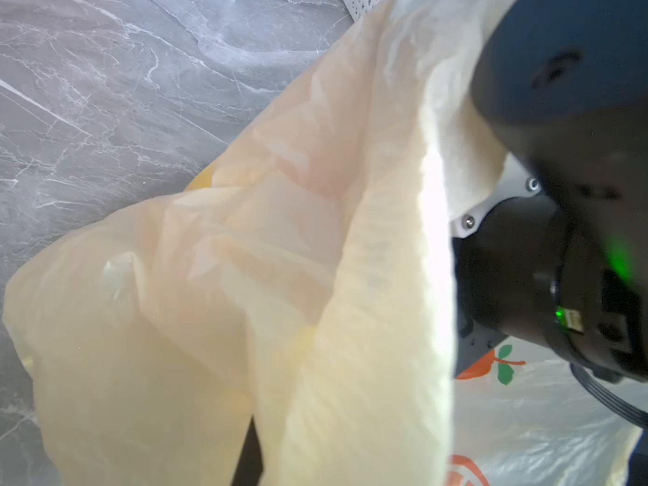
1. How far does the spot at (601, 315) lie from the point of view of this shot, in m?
0.107 m
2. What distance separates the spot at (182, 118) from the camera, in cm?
29.8 cm
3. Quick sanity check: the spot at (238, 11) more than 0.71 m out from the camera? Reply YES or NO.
NO
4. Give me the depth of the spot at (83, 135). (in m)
0.255 m
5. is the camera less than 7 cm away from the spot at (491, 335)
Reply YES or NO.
NO
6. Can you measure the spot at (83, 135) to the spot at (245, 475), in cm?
31.1 cm
